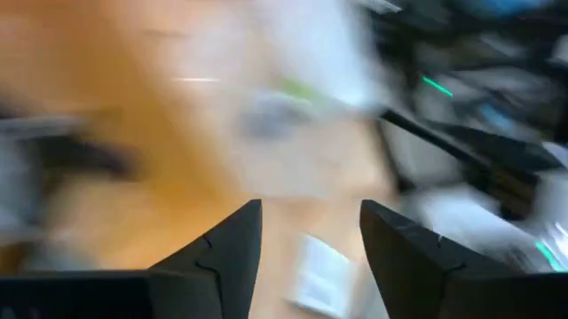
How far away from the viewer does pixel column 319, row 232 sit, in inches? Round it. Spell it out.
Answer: sixteen inches
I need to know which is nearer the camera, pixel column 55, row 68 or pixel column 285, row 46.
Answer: pixel column 55, row 68
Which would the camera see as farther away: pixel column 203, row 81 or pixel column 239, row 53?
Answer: pixel column 239, row 53
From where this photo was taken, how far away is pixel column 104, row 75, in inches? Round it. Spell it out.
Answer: eight inches
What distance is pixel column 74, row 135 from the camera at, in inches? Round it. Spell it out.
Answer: seven inches
